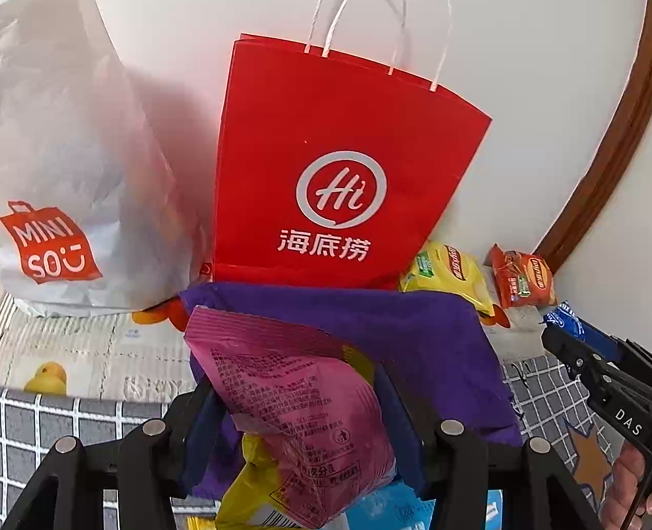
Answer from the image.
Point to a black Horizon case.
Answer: I'd need a view that shows the black Horizon case, and this one doesn't.
the depth at the white Miniso bag located at <46, 176>? Reply in plain English.
Answer: The white Miniso bag located at <46, 176> lies at roughly 145 mm from the camera.
Identify whichever of pixel <384, 116> and the red paper bag located at <339, 176> lies farther from the camera. Reply in plain English.
Answer: Out of pixel <384, 116> and the red paper bag located at <339, 176>, the one further from the camera is the red paper bag located at <339, 176>.
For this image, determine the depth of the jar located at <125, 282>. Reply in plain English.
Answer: There isn't a jar in this view.
Please report the distance between the lens and pixel <459, 345>. Reply in plain English.
Answer: Pixel <459, 345> sits 380 mm from the camera.
Where in the image can you see the purple cloth?
Answer: <410, 335>
